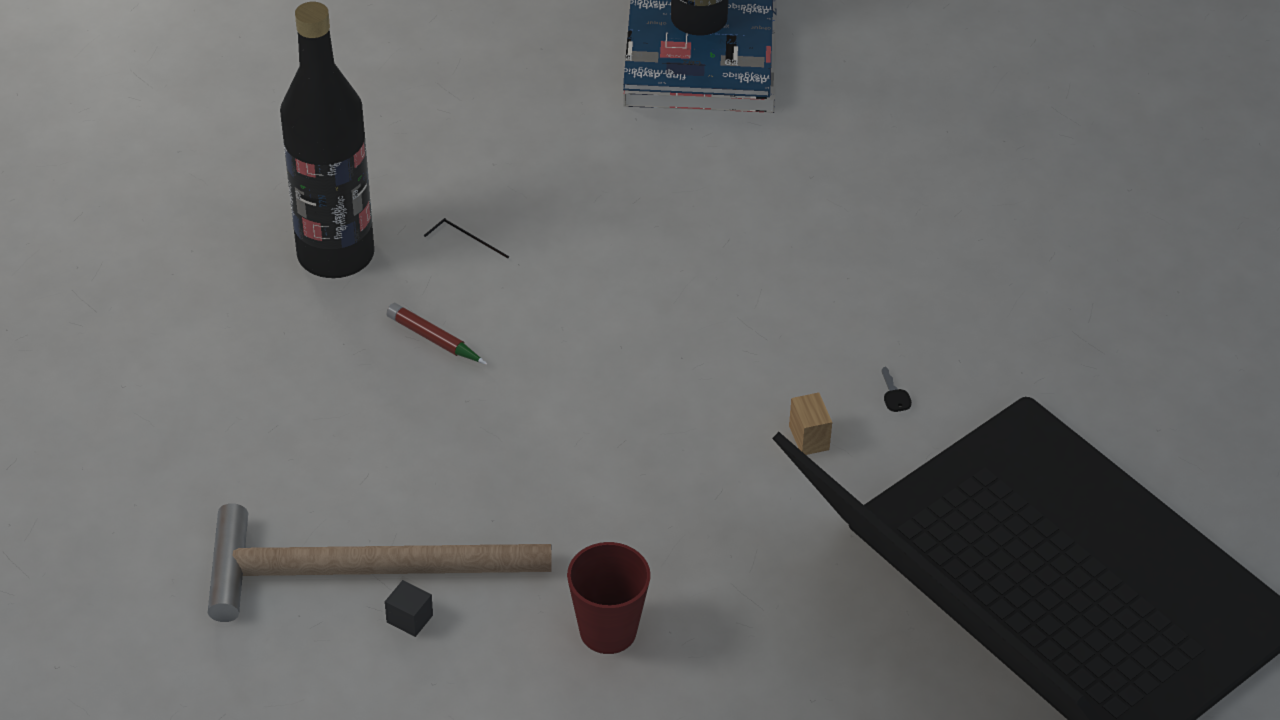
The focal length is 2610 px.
<question>What's the range from the camera to the block @ column 409, row 608? Round it.</question>
<answer>It's about 222 centimeters away.</answer>
<question>So how far away from us is the marker @ column 431, row 332 in this picture? Round it.</question>
<answer>Roughly 246 centimeters.</answer>
<question>Along the viewing direction, how far away is the hammer @ column 347, row 560? Round it.</question>
<answer>Roughly 226 centimeters.</answer>
<question>Estimate how far from the lens the bottle @ column 326, row 156 is. Round it.</question>
<answer>Somewhere near 241 centimeters.</answer>
<question>Depth of the point at column 1049, row 663 from the viewer? Round it.</question>
<answer>About 221 centimeters from the camera.</answer>
